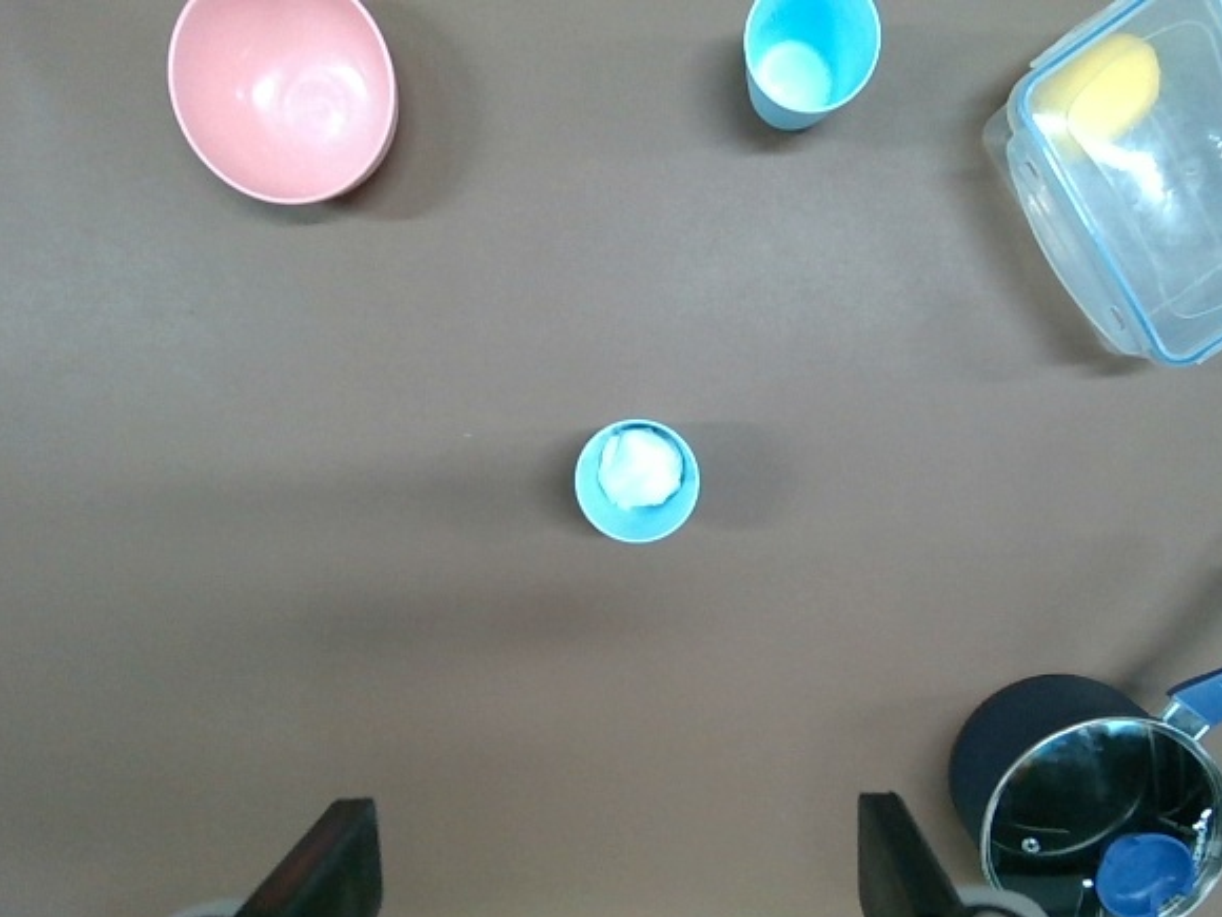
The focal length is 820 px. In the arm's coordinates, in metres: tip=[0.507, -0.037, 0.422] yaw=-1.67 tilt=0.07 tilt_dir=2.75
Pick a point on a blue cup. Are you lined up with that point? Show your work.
Blue cup: at (643, 517)
Spot straight below the gripper: (666, 484)
Offset right in the image ≈ -0.015 m
Offset up in the image ≈ -0.020 m
Image right, in the arm's axes = (cos(yaw), sin(yaw)) = (cos(-1.67), sin(-1.67)) = (-0.099, -0.995)
Image up, in the arm's axes = (-sin(yaw), cos(yaw)) = (0.995, -0.099)
Move = offset right × image right + offset up × image up = -0.015 × (-0.099, -0.995) + (-0.020) × (0.995, -0.099) = (-0.018, 0.017) m
Goal = tip + move = (0.507, -0.037) + (-0.018, 0.017) = (0.489, -0.020) m
Length of the move = √((-0.018)² + 0.017²) = 0.025 m
Lined up (within 0.02 m)? 0.025 ≥ 0.02, so no
